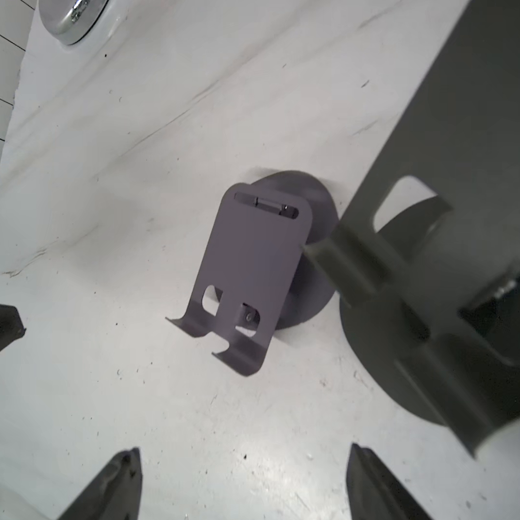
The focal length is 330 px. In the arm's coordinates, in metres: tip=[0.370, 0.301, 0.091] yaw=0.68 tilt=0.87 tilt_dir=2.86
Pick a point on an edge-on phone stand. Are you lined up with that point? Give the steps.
Edge-on phone stand: pixel (277, 214)
Spot straight below the gripper: (330, 427)
Error right in the picture ≈ -0.015 m
Error up in the picture ≈ 0.097 m
Picture right, in the arm's axes = (cos(yaw), sin(yaw)) = (cos(0.68), sin(0.68)) = (0.778, 0.629)
Picture up, in the arm's axes = (-sin(yaw), cos(yaw)) = (-0.629, 0.778)
Move = error right · picture right + error up · picture up = -0.015 · (0.778, 0.629) + 0.097 · (-0.629, 0.778) = (-0.073, 0.066) m
New position = tip + move = (0.370, 0.301) + (-0.073, 0.066) = (0.297, 0.367) m
Distance to move = √((-0.073)² + 0.066²) = 0.098 m
Lined up (within 0.02 m)? 0.098 ≥ 0.02, so no
